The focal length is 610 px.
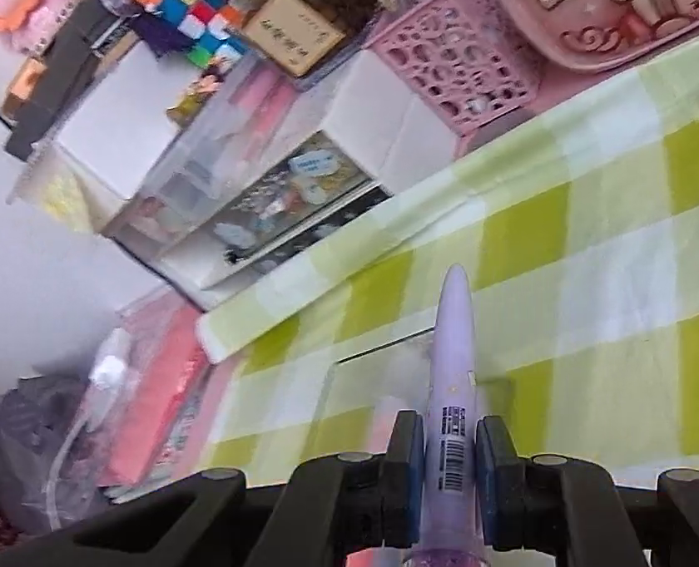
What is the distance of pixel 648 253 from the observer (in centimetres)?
23.0

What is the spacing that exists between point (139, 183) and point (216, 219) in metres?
0.062

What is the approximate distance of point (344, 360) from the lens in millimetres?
365

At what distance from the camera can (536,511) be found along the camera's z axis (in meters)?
0.090

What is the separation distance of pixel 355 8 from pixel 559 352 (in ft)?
0.908

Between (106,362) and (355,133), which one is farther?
(106,362)

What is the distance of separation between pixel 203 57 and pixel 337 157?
0.565 ft

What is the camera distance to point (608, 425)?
198mm

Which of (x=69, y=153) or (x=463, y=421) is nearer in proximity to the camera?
(x=463, y=421)

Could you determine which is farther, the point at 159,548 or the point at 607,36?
the point at 607,36

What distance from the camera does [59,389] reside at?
2.712ft

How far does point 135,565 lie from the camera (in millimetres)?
65

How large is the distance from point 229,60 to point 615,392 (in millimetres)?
341

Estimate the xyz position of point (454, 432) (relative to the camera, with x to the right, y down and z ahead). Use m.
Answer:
(0.023, 0.034, 0.136)

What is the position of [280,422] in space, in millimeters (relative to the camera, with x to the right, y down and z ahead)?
(-44, 86, 378)

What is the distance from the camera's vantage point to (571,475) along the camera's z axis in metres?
0.088

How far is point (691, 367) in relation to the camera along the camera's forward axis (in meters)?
0.184

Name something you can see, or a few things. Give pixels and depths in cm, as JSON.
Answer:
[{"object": "lilac pen", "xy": [454, 372], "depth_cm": 15.1}]
